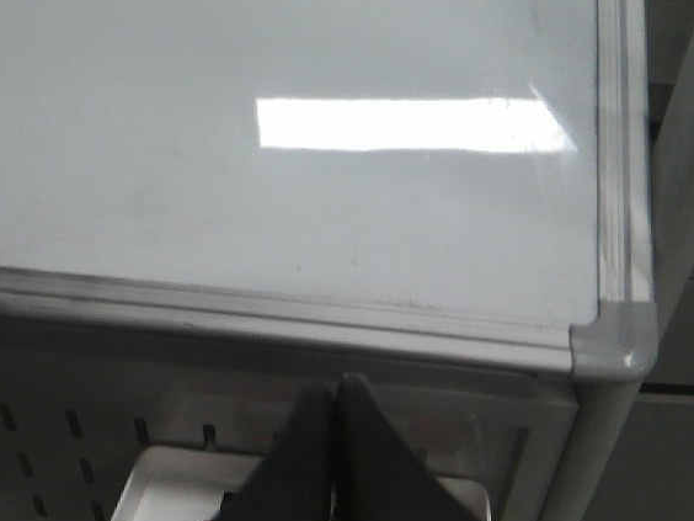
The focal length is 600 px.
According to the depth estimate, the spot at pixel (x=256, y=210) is 251 mm from the camera.
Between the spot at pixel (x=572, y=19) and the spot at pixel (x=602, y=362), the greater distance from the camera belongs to the spot at pixel (x=572, y=19).
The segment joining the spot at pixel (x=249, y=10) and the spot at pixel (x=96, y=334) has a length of 160 mm.
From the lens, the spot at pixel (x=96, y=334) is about 244 mm away.
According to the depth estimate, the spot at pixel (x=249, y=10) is 279 mm from the camera.
